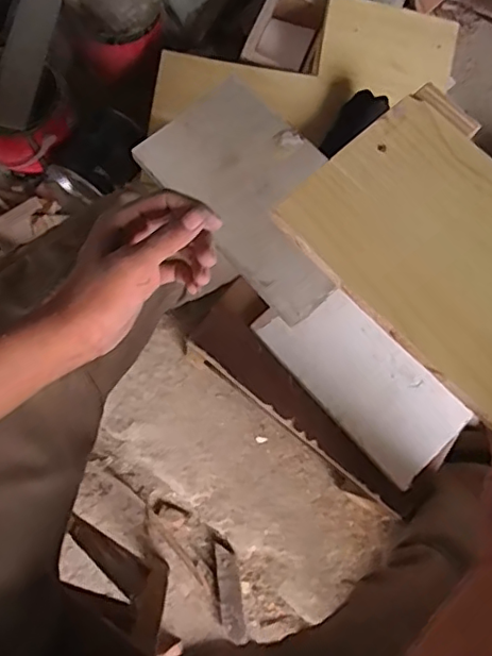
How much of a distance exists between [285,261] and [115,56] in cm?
56.0

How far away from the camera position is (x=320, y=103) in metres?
0.93

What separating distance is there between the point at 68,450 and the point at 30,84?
1.941ft

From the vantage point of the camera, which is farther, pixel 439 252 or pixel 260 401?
pixel 260 401

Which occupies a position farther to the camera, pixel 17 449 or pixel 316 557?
pixel 316 557

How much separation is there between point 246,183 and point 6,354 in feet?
1.04

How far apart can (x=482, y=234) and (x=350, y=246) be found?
9.1 cm

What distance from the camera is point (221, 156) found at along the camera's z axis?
0.60 metres

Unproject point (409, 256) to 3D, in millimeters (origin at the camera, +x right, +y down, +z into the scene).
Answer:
(114, -51, 412)

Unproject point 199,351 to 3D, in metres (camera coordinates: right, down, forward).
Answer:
(-0.057, 0.025, 0.738)

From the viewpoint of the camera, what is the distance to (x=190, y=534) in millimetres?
922

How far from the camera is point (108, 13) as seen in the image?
855 millimetres

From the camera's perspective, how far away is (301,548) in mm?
903

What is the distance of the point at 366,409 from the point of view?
2.311 feet

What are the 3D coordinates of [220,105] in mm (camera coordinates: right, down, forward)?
(-27, -239, 608)

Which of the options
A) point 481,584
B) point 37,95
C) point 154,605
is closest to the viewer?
point 481,584

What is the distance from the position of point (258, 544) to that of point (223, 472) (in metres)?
0.11

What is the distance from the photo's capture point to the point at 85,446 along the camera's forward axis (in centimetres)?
50.7

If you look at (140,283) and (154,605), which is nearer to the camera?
(140,283)

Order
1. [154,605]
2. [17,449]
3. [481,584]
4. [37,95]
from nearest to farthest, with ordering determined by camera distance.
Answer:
[481,584] → [17,449] → [154,605] → [37,95]

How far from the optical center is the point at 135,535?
3.042ft

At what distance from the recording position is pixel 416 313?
409 millimetres

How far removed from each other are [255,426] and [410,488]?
295 millimetres
